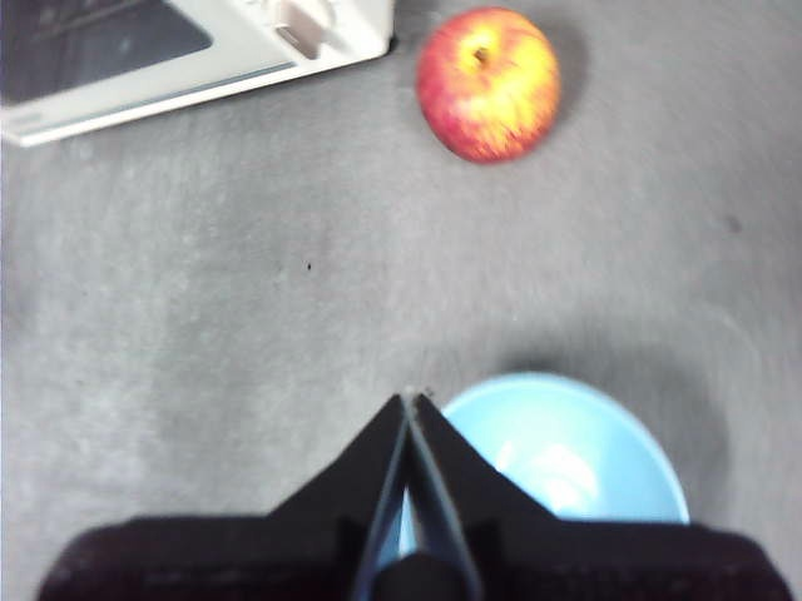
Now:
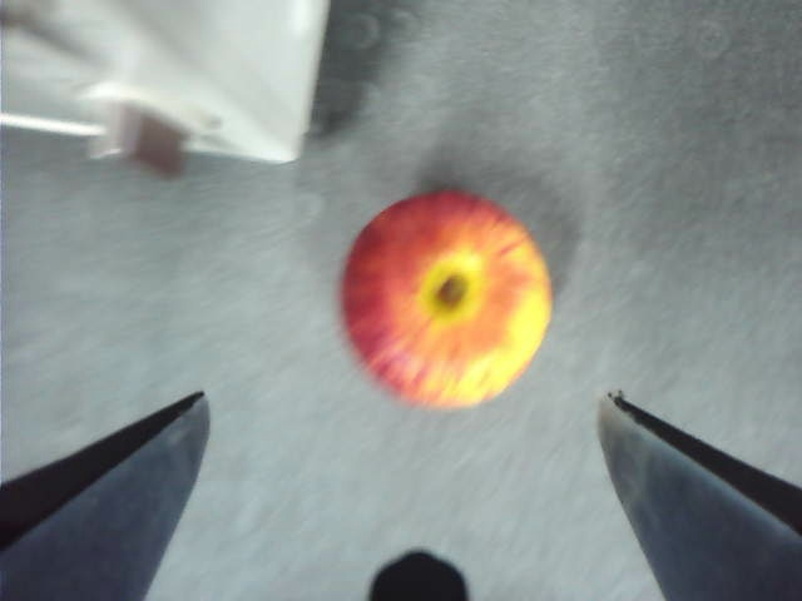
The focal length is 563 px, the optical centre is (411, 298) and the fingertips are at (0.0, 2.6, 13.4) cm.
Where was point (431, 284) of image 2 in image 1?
[465, 55]
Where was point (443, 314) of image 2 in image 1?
[476, 70]
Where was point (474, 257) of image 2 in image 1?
[489, 32]
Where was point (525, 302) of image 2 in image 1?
[526, 43]
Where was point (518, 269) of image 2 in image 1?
[517, 26]
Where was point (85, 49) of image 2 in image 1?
out of view
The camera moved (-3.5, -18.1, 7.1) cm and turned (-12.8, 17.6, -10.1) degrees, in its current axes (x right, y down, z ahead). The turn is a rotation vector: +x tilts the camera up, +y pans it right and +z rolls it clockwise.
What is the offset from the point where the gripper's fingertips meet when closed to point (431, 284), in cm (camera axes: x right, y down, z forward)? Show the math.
In image 1: (465, 55)
Lens distortion: small
Without the rotation = (465, 55) rotated by (12.8, -17.6, 10.1) degrees = (347, -116)
Disparity in y = -116 - 284 = -400 px
Pixels from centre = -116 - 298 = -414 px
Depth = (focal length * move down - pixels from centre * move ahead) / disparity = (563 * (-18.1) - (-414) * 7.1) / (-400) = (-10190.3 - (-2939.4)) / (-400) = -7250.9 / (-400) = 18.1 cm
Right of the camera = (x - centre x) * depth / focal length = (431 - 411) * 18.1 / 563 = 0.6 cm
Down from the camera = (y - centre y) * depth / focal length = (284 - 298) * 18.1 / 563 = -0.5 cm
From the fingertips = (right, down, depth) - fingertips = (0.6, -0.5, 18.1) - (0.0, 2.6, 13.4) = (0.6, -3.1, 4.7) cm
Between the fingers? no
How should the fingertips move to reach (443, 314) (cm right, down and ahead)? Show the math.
In image 1: (476, 70)
Lens distortion: small
Without the rotation = (476, 70) rotated by (12.8, -17.6, 10.1) degrees = (356, -93)
Disparity in y = -93 - 314 = -407 px
Pixels from centre = -93 - 298 = -391 px
Depth = (focal length * move down - pixels from centre * move ahead) / disparity = (563 * (-18.1) - (-391) * 7.1) / (-407) = (-10190.3 - (-2776.1)) / (-407) = -7414.2 / (-407) = 18.2 cm
Right of the camera = (x - centre x) * depth / focal length = (443 - 411) * 18.2 / 563 = 1.0 cm
Down from the camera = (y - centre y) * depth / focal length = (314 - 298) * 18.2 / 563 = 0.5 cm
From the fingertips = (right, down, depth) - fingertips = (1.0, 0.5, 18.2) - (0.0, 2.6, 13.4) = (1.0, -2.1, 4.8) cm
Between the fingers? no
